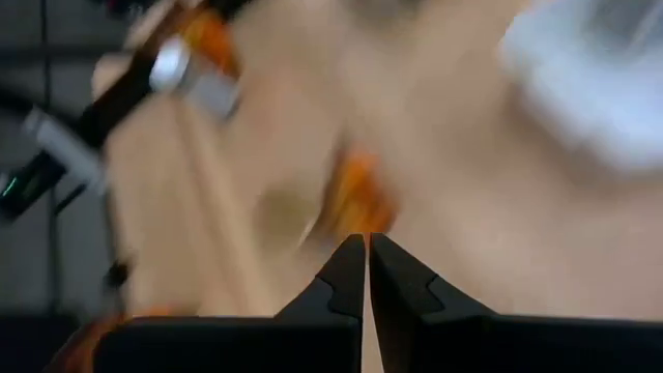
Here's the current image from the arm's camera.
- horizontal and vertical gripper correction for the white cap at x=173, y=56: 7.7 in left, 2.5 in up.
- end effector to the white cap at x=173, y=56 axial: 12.5 in.
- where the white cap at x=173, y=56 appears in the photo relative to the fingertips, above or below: Above.
